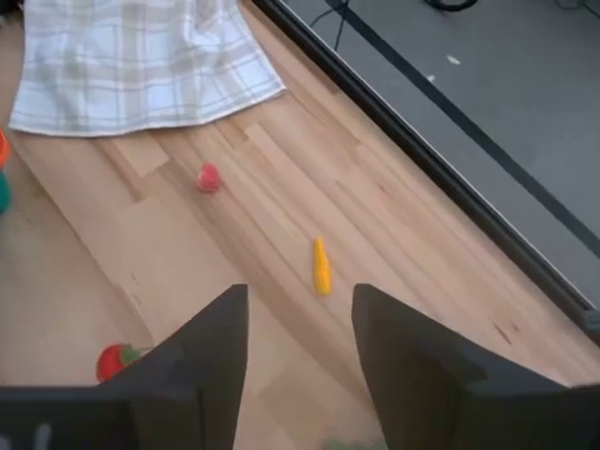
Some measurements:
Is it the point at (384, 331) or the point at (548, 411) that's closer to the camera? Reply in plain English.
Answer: In the depth comparison of the point at (384, 331) and the point at (548, 411), the closer one is the point at (548, 411).
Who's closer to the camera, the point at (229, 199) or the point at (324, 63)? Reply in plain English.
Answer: Between the point at (229, 199) and the point at (324, 63), the one more in the foreground is the point at (229, 199).
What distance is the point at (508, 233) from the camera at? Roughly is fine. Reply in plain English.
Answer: Along the camera's viewing axis, the point at (508, 233) is 53 cm out.
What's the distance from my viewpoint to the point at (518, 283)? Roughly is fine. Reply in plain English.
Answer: The point at (518, 283) has a depth from the camera of 52 cm.
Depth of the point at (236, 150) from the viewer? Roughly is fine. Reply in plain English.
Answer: Looking through the camera, the point at (236, 150) is about 50 cm away.
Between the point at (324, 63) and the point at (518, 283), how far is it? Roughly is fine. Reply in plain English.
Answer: The Euclidean distance from the point at (518, 283) to the point at (324, 63) measures 38 cm.
